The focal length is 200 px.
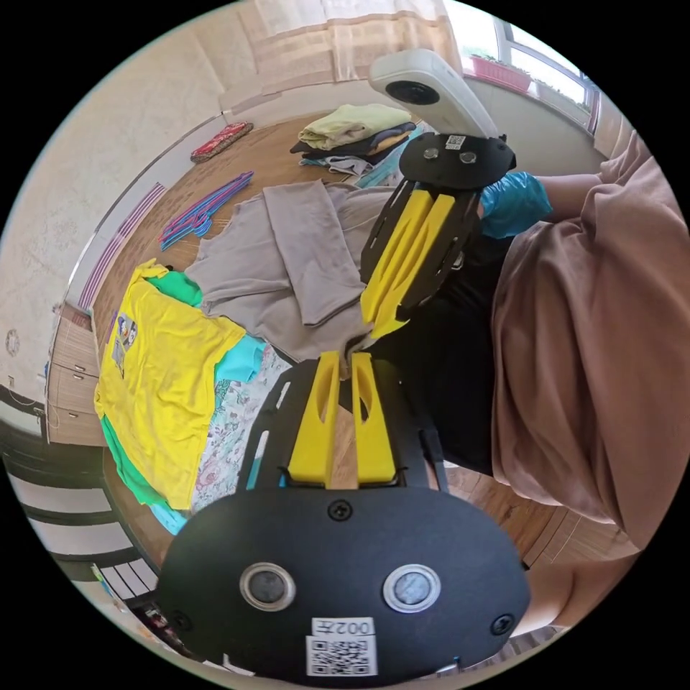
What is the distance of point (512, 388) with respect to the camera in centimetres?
17.4

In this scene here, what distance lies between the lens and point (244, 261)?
0.412 metres

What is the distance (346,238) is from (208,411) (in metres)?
0.468

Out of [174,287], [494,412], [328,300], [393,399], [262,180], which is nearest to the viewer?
[393,399]

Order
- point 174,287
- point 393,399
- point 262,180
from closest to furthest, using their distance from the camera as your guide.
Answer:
point 393,399 < point 174,287 < point 262,180

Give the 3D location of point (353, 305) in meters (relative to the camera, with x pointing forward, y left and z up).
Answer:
(0.328, -0.007, 0.075)

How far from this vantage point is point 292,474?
0.200 ft

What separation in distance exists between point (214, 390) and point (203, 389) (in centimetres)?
2.4

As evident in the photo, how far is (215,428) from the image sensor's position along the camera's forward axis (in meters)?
0.397

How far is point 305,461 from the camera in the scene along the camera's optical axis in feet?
0.212

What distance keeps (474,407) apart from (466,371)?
0.043m

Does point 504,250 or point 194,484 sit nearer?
point 504,250

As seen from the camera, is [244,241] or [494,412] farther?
[244,241]

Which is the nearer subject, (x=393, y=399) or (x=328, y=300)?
(x=393, y=399)

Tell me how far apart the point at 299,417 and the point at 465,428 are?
208 millimetres

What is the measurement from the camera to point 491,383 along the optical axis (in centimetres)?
20.0

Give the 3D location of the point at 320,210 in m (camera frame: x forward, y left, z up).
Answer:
(0.434, 0.070, 0.353)

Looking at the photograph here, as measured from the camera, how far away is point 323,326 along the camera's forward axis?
33.2 cm

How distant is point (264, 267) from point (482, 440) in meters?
0.497

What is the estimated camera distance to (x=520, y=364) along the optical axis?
16.2 cm

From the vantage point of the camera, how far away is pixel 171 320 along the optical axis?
383mm

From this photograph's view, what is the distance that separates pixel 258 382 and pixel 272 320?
20.8 cm

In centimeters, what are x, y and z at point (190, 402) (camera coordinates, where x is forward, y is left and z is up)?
(34.5, 33.3, -10.5)
